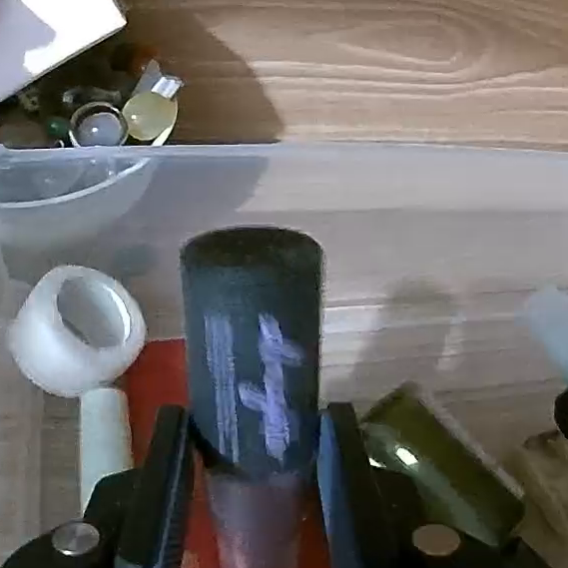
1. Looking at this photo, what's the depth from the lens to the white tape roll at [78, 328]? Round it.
18 centimetres
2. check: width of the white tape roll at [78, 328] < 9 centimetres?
Yes
